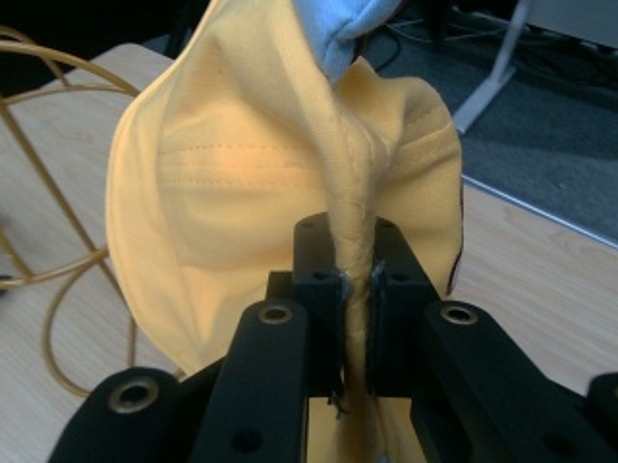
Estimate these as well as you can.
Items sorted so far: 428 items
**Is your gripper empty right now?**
No, the gripper is holding some fabric.

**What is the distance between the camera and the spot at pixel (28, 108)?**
That's 57.3 cm.

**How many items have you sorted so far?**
428 items

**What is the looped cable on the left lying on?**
The cable is lying on the light wooden table.

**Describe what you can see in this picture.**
A black two-fingered gripper pinches a piece of yellow stitched fabric with a bit of blue at the top, above a light wooden table with a looped yellowish cable on the left.

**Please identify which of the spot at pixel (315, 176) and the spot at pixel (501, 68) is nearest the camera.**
That would be the spot at pixel (315, 176).

